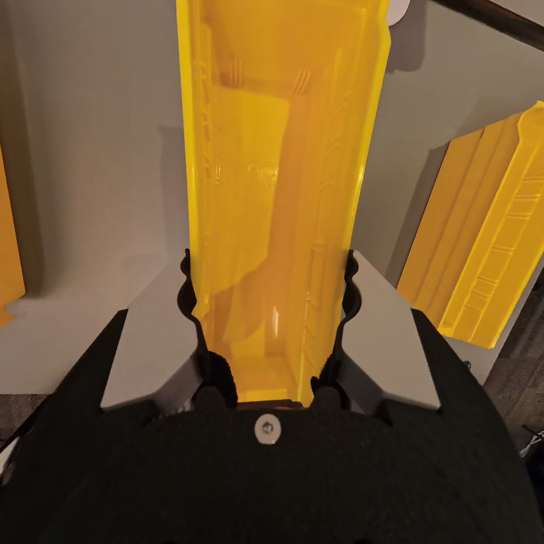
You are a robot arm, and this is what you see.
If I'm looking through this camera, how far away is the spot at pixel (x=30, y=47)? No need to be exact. Roughly 9 in
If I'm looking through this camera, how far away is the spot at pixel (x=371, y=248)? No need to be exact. Roughly 14 in
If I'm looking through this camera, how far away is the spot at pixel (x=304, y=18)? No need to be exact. Roughly 5 in
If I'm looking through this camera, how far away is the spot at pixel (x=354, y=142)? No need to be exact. Roughly 5 in
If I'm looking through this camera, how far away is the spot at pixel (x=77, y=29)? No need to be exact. Roughly 9 in
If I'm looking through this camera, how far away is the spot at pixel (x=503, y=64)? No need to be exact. Roughly 12 in
